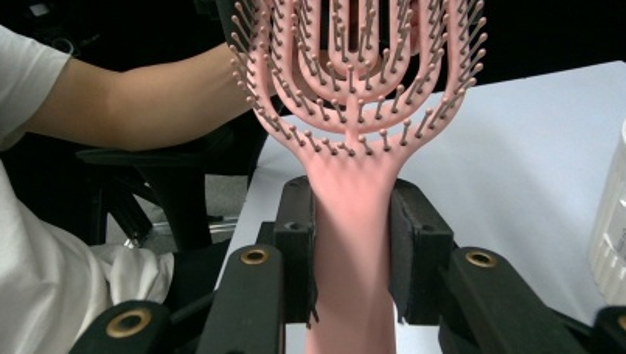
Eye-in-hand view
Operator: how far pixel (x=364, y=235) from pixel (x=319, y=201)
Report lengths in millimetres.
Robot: 14 millimeters
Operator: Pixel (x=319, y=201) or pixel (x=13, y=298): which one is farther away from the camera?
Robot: Pixel (x=13, y=298)
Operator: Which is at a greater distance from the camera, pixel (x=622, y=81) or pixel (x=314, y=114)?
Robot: Pixel (x=622, y=81)
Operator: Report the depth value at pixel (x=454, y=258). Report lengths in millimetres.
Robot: 68 millimeters
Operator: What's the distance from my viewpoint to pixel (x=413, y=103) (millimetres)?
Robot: 80 millimeters
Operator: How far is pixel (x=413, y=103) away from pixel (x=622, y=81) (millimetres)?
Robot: 505 millimeters
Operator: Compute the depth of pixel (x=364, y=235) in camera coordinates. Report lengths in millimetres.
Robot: 83 millimeters
